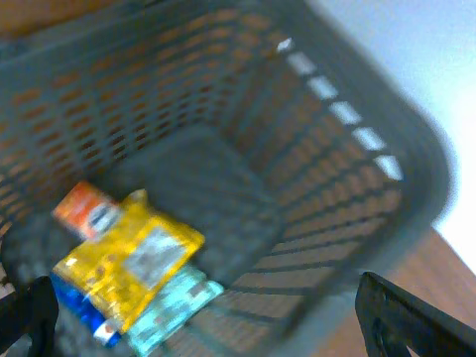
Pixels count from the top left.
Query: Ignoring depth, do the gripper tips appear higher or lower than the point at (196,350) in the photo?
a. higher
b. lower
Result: a. higher
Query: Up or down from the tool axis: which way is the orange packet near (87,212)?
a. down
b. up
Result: a. down
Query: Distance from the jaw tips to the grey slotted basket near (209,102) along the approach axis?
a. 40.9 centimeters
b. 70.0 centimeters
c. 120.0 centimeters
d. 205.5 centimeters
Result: a. 40.9 centimeters
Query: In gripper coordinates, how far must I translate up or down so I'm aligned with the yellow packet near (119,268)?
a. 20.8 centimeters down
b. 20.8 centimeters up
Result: a. 20.8 centimeters down
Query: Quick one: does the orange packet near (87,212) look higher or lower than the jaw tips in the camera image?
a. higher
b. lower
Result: a. higher
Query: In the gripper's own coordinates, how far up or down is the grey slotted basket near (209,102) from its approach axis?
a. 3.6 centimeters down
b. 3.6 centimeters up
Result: a. 3.6 centimeters down
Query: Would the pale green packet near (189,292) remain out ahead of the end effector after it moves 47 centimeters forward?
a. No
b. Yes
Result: a. No
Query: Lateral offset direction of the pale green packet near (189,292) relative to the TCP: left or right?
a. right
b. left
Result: b. left
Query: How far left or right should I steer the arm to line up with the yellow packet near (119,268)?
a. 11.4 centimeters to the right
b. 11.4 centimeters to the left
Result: b. 11.4 centimeters to the left
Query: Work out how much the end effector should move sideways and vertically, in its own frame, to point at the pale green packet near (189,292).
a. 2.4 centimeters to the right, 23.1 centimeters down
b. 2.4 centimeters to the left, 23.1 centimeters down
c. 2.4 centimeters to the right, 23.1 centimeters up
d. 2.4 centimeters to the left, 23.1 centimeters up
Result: b. 2.4 centimeters to the left, 23.1 centimeters down
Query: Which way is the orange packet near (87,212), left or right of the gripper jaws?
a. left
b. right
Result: a. left
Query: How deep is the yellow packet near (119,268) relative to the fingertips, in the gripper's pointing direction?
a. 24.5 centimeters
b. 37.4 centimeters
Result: a. 24.5 centimeters
